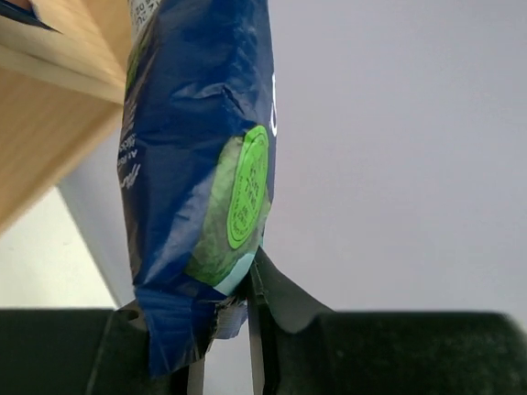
sideways alignment to the bag at (195, 158) (inches; count right as positive): -0.2
